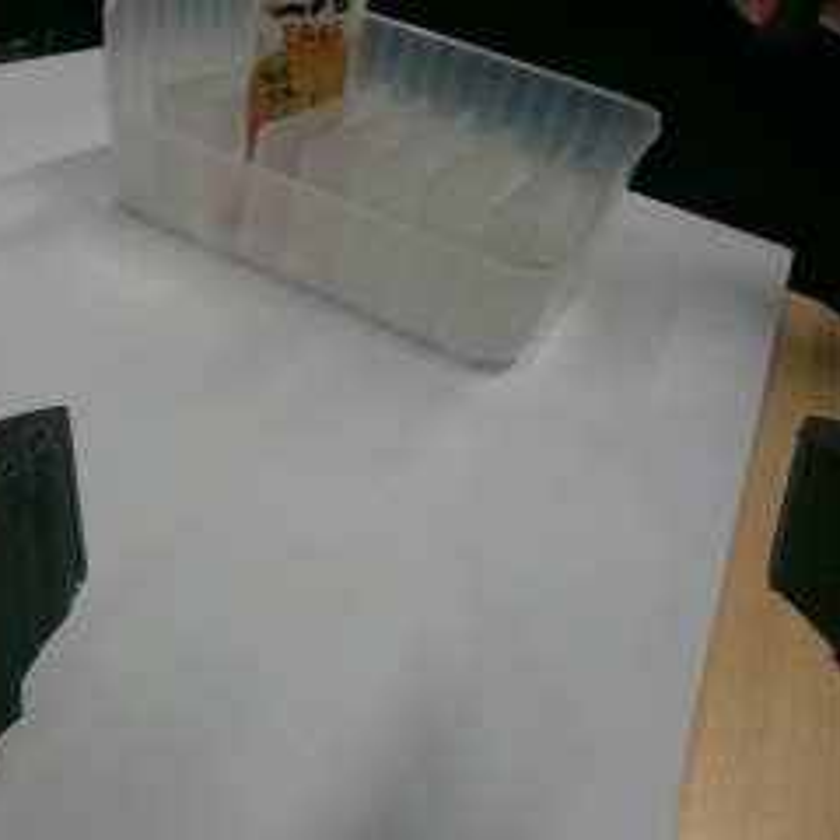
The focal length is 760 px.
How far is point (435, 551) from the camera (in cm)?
23.9
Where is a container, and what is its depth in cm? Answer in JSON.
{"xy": [421, 197], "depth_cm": 29.8}
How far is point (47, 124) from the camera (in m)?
0.434
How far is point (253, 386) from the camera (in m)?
0.285
